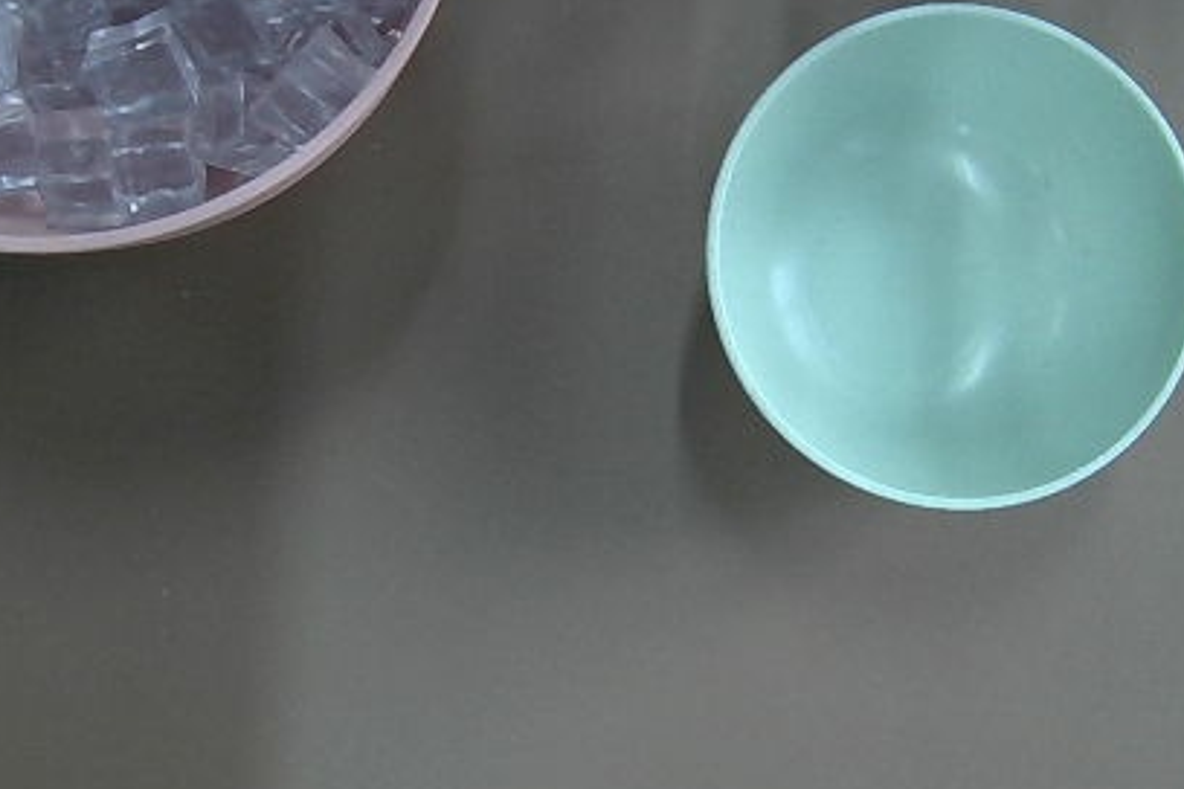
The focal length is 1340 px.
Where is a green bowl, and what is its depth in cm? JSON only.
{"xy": [959, 236], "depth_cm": 40.2}
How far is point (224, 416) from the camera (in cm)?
39.4
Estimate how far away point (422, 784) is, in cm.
39.3
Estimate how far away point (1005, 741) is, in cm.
40.5
